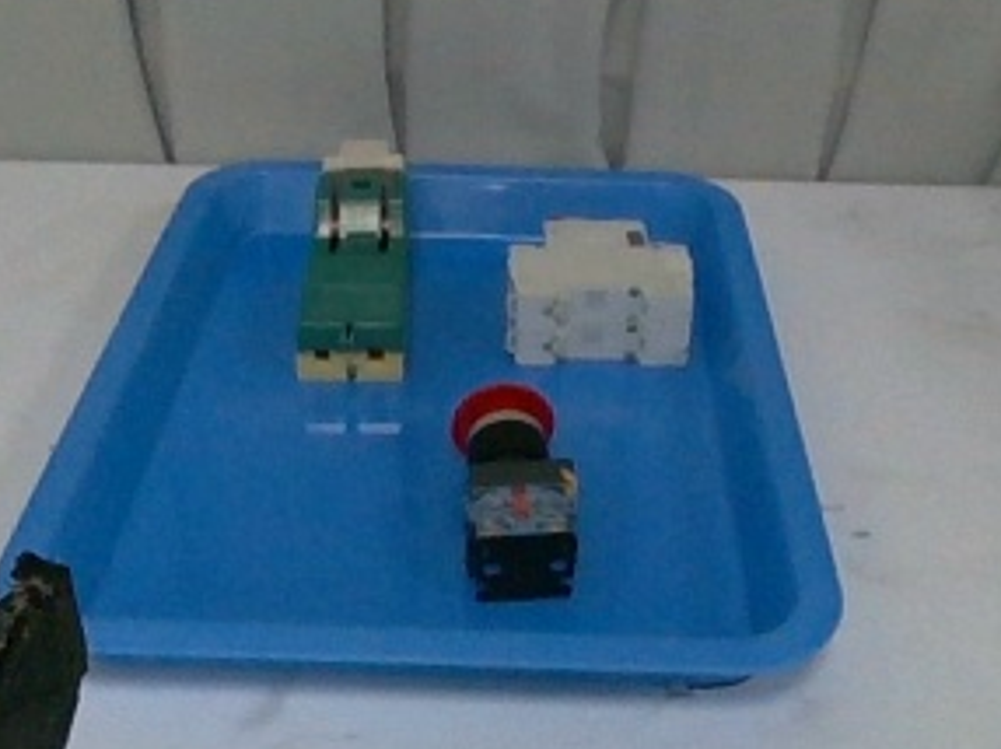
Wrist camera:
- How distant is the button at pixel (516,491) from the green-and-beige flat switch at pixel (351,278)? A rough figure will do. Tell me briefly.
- It's about 158 mm.
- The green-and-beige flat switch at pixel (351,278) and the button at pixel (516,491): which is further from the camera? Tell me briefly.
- the green-and-beige flat switch
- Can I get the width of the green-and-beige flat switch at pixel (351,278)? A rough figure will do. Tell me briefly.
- I'd say 42 mm.
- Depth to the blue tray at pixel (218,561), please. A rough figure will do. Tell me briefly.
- 483 mm, roughly.
